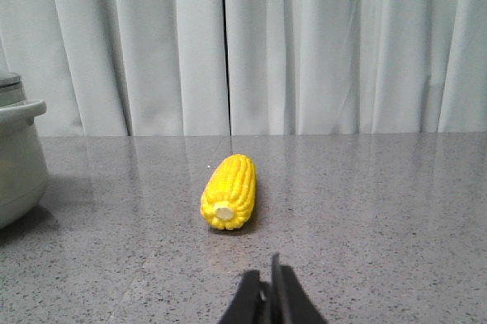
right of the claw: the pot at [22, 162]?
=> no
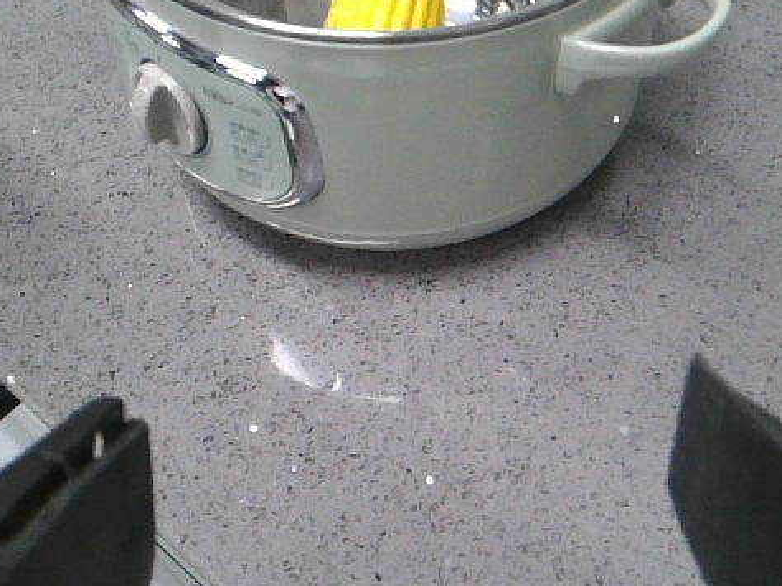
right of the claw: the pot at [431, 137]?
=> yes
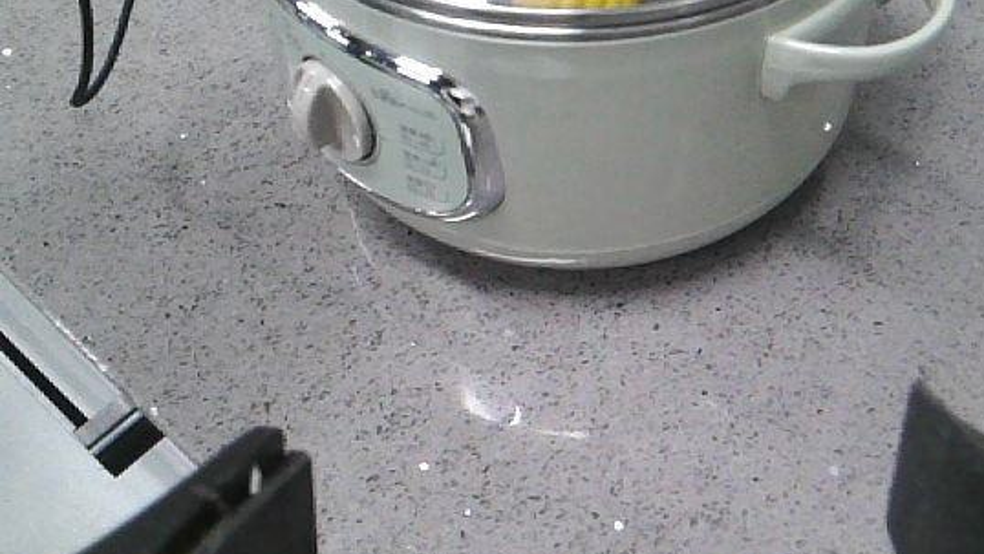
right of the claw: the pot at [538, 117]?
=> no
